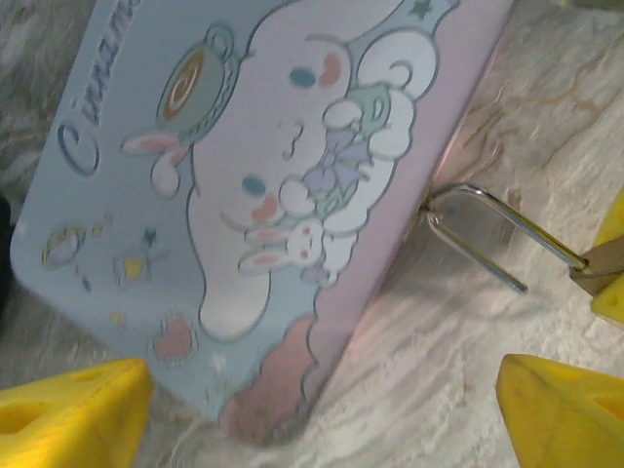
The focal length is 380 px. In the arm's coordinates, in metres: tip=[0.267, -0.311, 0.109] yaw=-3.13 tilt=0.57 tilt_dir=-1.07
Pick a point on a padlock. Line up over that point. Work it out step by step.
Padlock: at (597, 266)
Going straight down, the gripper lands at: (378, 318)
Gap right in the image ≈ 0.076 m
Gap up in the image ≈ 0.026 m
Image right, in the arm's axes = (cos(yaw), sin(yaw)) = (cos(-3.13), sin(-3.13)) = (-1.000, -0.012)
Image up, in the arm's axes = (-sin(yaw), cos(yaw)) = (0.012, -1.000)
Move = gap right * image right + gap up * image up = 0.076 * (-1.000, -0.012) + 0.026 * (0.012, -1.000) = (-0.076, -0.027) m
Target = tip + move = (0.267, -0.311) + (-0.076, -0.027) = (0.191, -0.338) m
Length of the move = sqrt((-0.076)^2 + (-0.027)^2) = 0.081 m
Lined up to begin with (within 0.02 m)? 0.081 >= 0.02, so no
